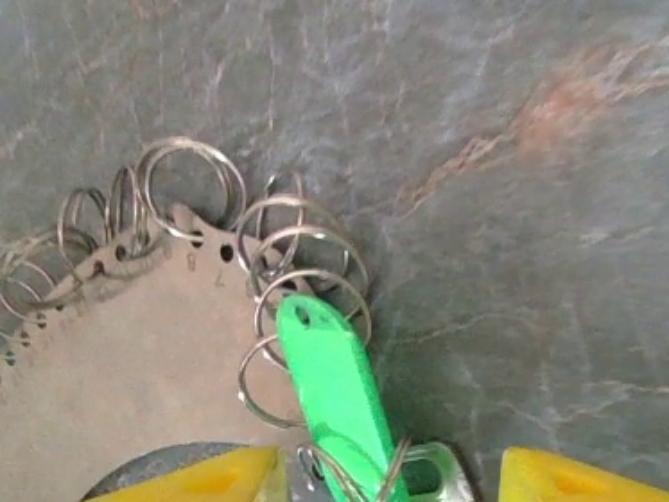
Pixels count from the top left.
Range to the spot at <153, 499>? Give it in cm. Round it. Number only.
8

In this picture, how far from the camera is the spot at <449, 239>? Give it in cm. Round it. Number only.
12

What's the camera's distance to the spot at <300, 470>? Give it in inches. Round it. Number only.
6

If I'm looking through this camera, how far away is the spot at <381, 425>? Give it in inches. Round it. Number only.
5

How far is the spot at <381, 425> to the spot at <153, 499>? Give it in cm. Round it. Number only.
5

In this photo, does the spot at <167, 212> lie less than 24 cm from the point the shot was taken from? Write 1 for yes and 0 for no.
1

